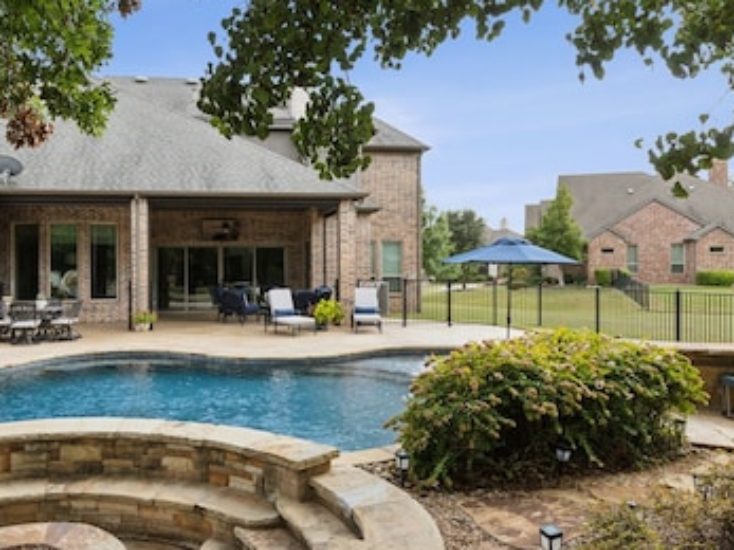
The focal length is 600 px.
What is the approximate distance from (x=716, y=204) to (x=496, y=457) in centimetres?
4064

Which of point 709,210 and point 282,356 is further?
point 709,210

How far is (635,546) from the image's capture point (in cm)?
303

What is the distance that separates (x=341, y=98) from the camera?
3336mm

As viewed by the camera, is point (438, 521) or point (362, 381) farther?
point (362, 381)

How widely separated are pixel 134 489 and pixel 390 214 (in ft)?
54.4

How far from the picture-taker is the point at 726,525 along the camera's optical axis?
3771 mm

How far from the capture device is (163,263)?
1800 cm

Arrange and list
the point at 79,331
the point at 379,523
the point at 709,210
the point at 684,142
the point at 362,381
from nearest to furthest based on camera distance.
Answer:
1. the point at 684,142
2. the point at 379,523
3. the point at 362,381
4. the point at 79,331
5. the point at 709,210

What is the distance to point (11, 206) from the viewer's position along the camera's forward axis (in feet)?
47.5

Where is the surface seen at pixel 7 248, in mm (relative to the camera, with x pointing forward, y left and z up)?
(14612, 9607, 702)

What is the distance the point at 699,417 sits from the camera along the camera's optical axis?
7402 mm

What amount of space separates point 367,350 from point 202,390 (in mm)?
3602

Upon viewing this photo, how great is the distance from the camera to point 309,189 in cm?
1522

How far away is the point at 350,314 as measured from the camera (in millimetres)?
16156

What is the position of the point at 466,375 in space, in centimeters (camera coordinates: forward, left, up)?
(490, -74, -80)

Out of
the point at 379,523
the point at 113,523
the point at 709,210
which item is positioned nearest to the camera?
the point at 379,523

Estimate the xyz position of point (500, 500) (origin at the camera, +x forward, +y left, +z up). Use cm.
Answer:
(451, -92, -162)

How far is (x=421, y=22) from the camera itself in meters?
3.11

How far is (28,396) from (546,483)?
7.37 metres

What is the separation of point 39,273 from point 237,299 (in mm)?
5386

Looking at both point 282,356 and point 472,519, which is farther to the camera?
point 282,356

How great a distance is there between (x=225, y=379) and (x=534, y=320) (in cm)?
1076
